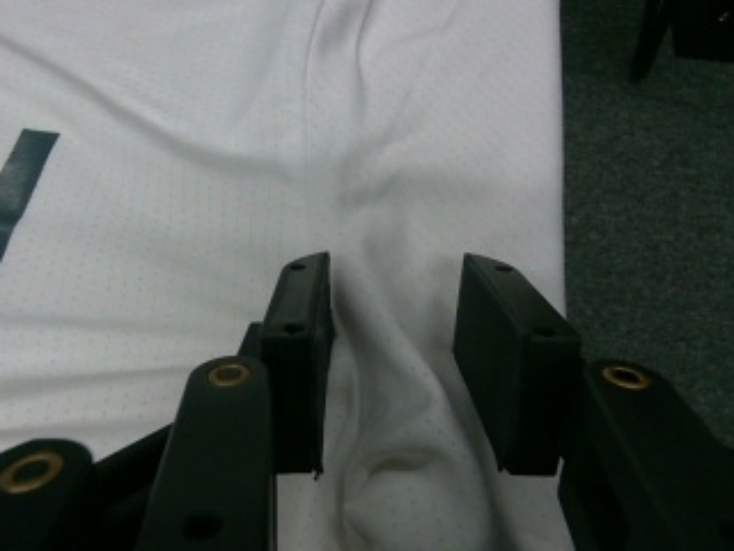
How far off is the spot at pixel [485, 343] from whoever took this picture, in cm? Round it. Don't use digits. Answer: nine centimetres
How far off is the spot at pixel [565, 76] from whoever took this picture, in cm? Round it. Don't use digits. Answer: one hundred two centimetres
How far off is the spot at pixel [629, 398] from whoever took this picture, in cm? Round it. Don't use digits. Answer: seven centimetres
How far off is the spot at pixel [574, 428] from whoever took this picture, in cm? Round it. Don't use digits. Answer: seven centimetres
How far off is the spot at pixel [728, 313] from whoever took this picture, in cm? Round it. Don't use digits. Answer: eighty-four centimetres
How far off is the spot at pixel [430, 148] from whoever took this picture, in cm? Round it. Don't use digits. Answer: fifteen centimetres
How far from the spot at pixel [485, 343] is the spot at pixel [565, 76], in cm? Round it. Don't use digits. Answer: one hundred nine centimetres
